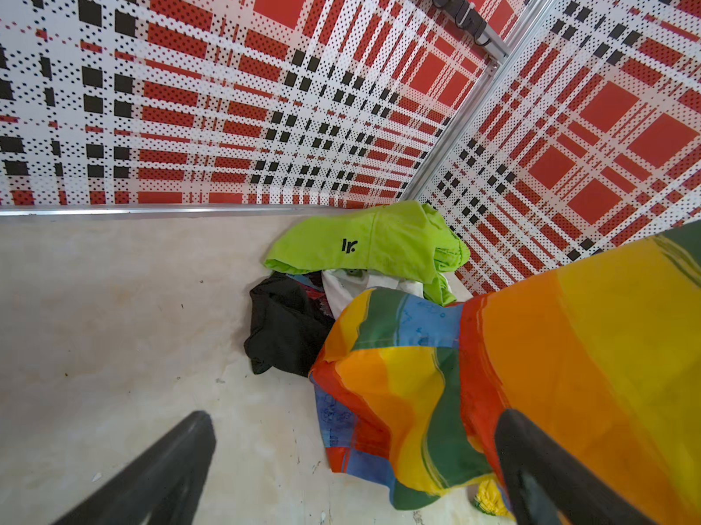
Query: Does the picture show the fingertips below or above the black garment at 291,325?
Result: In the picture, the fingertips are below the black garment at 291,325.
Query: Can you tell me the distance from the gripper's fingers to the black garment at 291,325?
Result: Distance is 32.5 centimeters.
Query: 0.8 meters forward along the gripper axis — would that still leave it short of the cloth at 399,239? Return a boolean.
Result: false
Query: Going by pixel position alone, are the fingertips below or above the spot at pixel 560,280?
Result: The fingertips appear below the spot at pixel 560,280 in the photo.
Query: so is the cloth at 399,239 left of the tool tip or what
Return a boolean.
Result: false
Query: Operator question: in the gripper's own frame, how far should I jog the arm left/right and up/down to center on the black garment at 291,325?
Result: Shift 8.2 centimeters to the left and 17.0 centimeters down.
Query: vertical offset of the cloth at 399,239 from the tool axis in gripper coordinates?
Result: The gripper's vertical error to the cloth at 399,239, expressed in its own frame, is 11.1 centimeters down.
